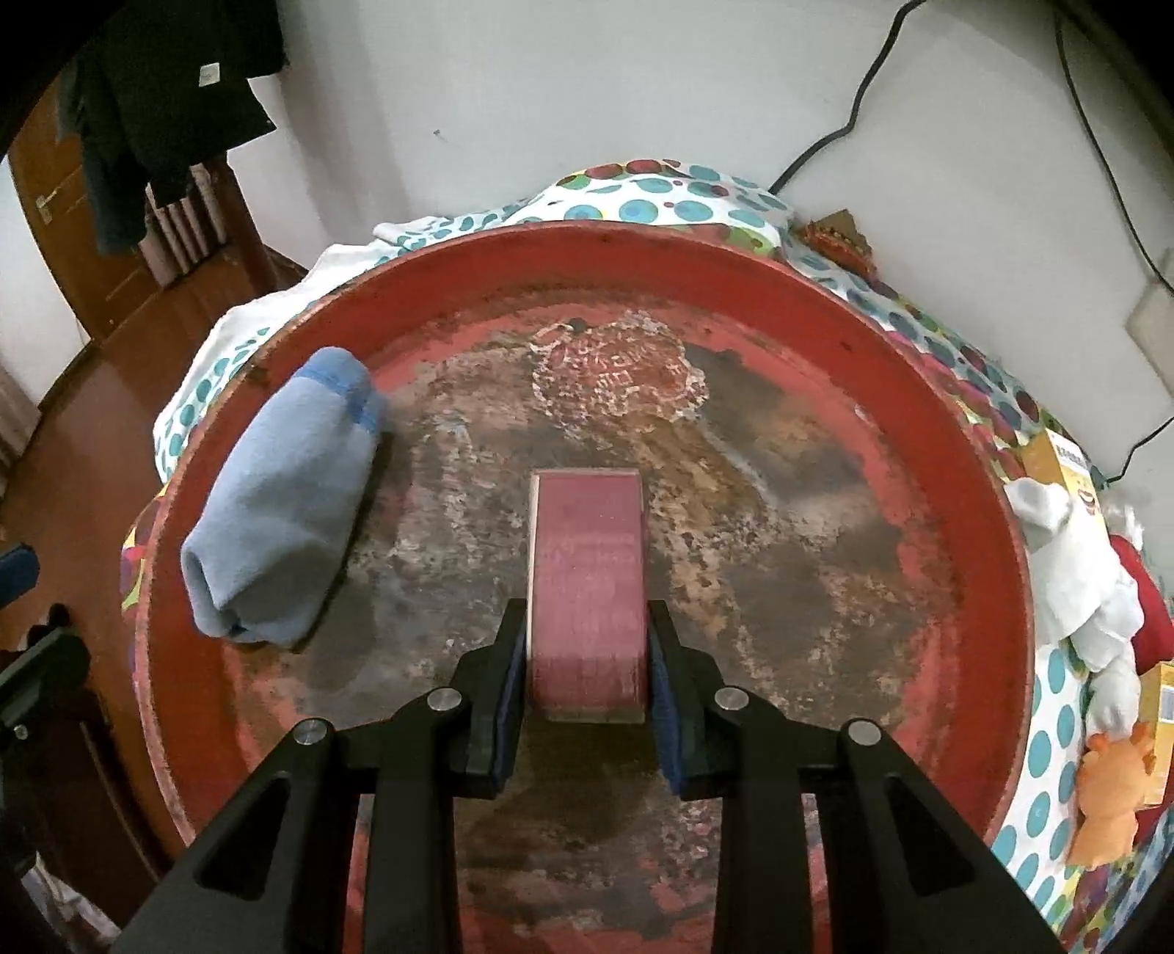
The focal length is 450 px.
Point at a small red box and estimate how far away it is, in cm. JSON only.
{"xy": [588, 588], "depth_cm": 11.2}
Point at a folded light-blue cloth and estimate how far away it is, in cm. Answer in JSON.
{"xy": [283, 507], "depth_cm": 11.2}
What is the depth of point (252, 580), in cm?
10.1
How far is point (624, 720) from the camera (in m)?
0.10
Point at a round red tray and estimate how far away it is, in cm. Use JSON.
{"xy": [911, 422], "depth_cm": 16.7}
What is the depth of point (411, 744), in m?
0.07
